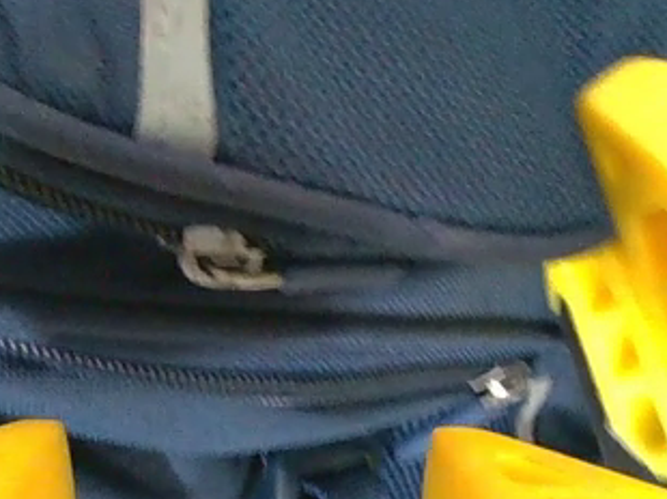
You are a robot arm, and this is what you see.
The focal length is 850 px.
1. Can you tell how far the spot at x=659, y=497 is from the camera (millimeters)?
77 mm.
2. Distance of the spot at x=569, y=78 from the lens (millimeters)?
141 mm.
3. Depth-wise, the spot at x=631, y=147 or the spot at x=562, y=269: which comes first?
The spot at x=631, y=147.
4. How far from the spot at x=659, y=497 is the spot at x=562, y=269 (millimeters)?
77 mm.
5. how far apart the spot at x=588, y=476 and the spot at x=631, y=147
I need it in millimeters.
65 mm.
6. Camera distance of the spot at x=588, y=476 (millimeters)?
81 mm.
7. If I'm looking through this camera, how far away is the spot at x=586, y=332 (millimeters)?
150 mm.
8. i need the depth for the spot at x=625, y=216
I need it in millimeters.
136 mm.
